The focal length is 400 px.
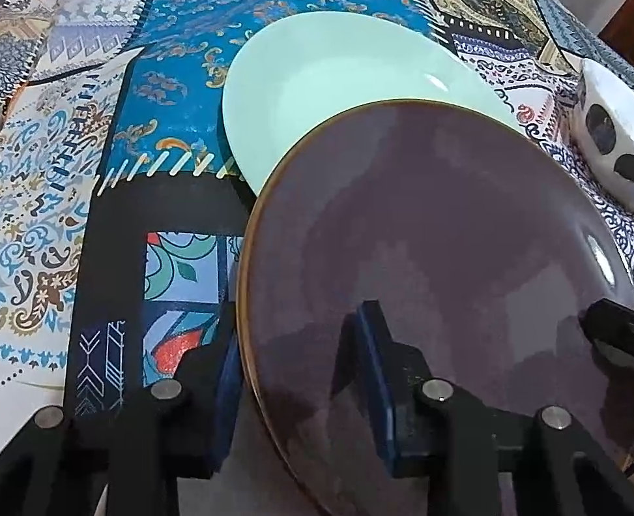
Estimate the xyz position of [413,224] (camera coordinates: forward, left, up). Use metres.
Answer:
(0.152, -0.038, 0.013)

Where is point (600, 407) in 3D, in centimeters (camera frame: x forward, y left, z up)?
(13.9, -12.8, -7.2)

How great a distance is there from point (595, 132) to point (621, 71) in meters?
0.366

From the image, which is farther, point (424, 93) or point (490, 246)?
point (424, 93)

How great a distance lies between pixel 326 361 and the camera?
4.60 inches

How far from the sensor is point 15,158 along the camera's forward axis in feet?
0.636

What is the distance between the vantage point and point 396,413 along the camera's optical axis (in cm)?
7.6

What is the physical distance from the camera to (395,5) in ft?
0.862

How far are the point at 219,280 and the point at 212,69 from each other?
116mm

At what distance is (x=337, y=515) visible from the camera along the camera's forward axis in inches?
3.44

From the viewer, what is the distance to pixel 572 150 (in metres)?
0.238

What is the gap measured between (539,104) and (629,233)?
0.112 m

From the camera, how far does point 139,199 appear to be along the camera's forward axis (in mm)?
153

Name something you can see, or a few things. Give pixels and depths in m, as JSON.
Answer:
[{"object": "patterned tablecloth", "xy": [173, 106], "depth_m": 0.176}, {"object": "dark purple plate", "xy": [433, 236], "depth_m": 0.154}, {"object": "mint green plate", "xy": [337, 72], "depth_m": 0.211}]

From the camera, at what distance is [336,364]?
0.118m

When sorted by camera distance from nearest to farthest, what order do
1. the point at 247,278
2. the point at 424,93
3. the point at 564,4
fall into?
the point at 247,278 < the point at 424,93 < the point at 564,4

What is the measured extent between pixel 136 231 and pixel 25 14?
47.7 centimetres

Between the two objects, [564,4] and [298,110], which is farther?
[564,4]
